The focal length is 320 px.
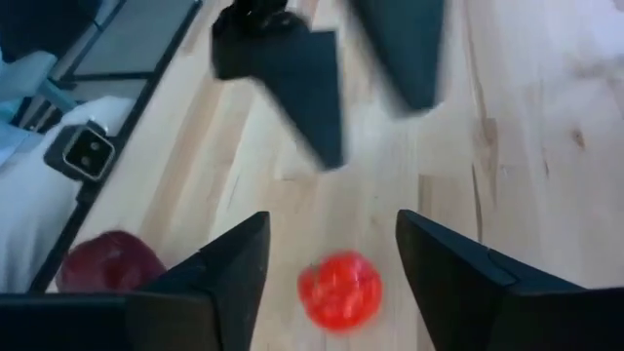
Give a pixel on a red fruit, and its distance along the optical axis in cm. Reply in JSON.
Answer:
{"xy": [339, 291], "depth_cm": 18.9}

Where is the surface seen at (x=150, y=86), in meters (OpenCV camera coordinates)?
(-0.206, -0.113, 0.408)

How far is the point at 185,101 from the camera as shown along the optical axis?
1.251 ft

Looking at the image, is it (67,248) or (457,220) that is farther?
(67,248)

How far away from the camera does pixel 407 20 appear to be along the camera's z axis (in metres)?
0.073

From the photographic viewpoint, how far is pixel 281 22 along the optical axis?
0.151m

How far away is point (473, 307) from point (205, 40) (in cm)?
46.8

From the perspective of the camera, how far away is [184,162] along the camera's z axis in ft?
1.089

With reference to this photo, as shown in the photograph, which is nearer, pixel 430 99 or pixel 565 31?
pixel 430 99

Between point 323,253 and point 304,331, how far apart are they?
0.058 m

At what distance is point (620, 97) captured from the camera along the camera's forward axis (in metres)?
0.274

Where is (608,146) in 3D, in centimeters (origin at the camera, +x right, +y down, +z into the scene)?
(24.2, -2.2, 25.4)

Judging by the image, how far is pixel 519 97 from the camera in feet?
0.966

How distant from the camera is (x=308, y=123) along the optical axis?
5.35 inches

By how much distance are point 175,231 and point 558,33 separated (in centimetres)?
43.1

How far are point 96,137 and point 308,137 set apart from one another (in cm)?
29.0

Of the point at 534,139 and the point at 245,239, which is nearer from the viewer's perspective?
the point at 245,239

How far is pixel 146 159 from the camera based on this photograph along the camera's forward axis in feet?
1.130
